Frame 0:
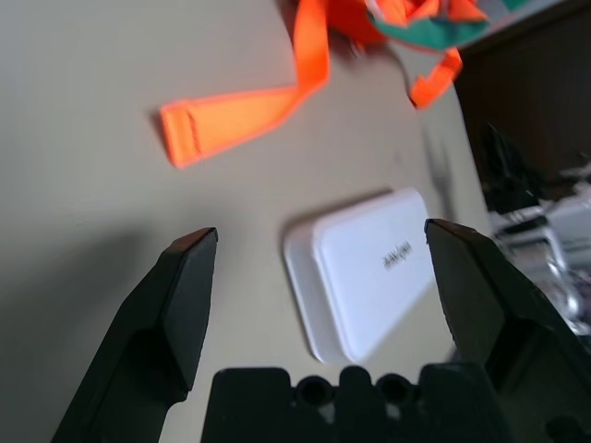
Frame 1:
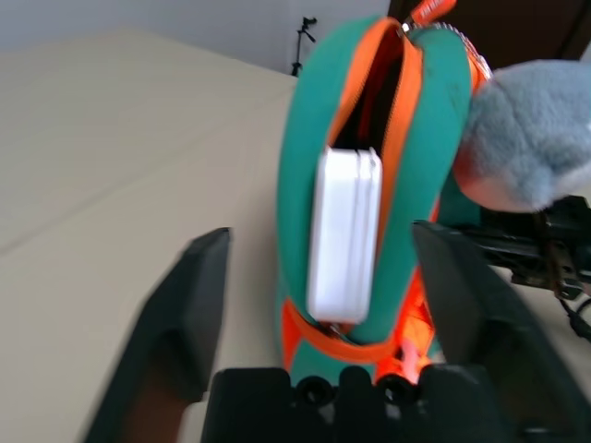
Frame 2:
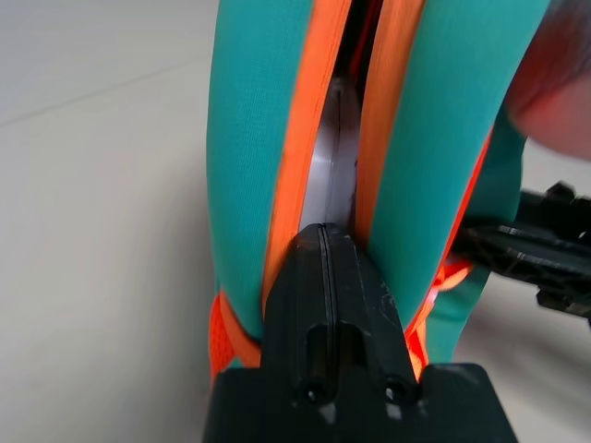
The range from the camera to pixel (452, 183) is 3.4 inches.
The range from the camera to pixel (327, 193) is 4.6 inches.
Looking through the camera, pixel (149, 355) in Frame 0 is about 3.1 inches away.
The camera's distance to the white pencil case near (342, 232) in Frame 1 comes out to 6.8 inches.
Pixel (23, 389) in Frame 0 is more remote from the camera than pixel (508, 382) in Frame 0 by 1.5 inches.
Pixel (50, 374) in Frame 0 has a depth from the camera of 4.8 inches.
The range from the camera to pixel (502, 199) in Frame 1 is 7.2 inches.
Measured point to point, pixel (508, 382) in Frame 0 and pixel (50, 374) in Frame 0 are 5.3 inches apart.
